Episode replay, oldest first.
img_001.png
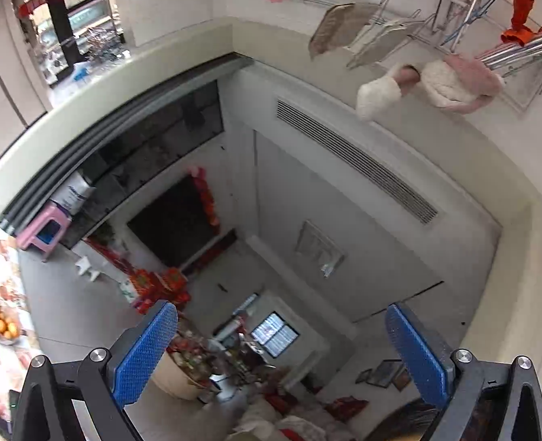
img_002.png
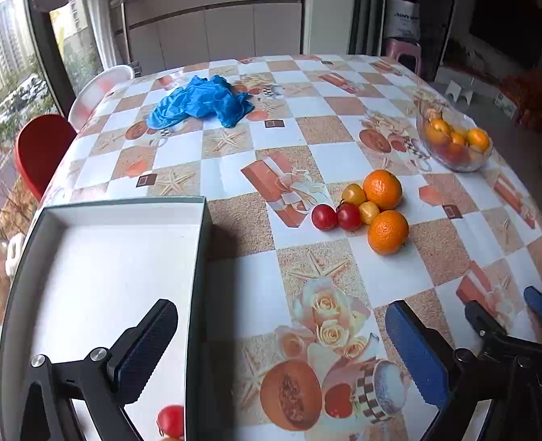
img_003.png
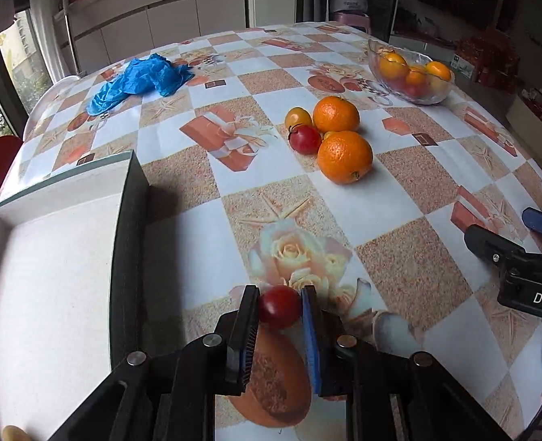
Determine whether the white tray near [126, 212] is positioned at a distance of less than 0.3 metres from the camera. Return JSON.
{"value": true}
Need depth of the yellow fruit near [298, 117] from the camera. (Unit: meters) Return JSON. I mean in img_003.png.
{"value_m": 0.19}
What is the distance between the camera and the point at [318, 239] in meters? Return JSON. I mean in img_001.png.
{"value_m": 3.06}
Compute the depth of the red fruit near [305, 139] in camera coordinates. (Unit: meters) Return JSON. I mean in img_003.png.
{"value_m": 0.18}
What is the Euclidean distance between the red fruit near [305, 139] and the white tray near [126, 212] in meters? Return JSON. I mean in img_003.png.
{"value_m": 0.13}
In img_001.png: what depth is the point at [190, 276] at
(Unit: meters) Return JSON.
{"value_m": 4.48}
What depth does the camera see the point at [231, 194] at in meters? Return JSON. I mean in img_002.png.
{"value_m": 0.24}
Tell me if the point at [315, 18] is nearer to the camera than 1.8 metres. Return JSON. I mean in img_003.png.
{"value": true}
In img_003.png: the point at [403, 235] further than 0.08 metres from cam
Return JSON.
{"value": true}
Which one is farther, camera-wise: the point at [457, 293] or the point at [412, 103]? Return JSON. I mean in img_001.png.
{"value": "point at [457, 293]"}
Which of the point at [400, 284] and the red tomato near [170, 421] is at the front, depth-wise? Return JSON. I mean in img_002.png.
{"value": "red tomato near [170, 421]"}
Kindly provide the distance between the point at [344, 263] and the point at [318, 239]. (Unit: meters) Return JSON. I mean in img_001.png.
{"value_m": 0.44}
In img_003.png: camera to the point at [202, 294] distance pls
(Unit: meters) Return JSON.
{"value_m": 0.13}
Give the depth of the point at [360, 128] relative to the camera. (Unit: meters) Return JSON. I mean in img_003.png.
{"value_m": 0.21}
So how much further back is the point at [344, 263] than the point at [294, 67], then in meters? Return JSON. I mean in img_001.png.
{"value_m": 1.49}
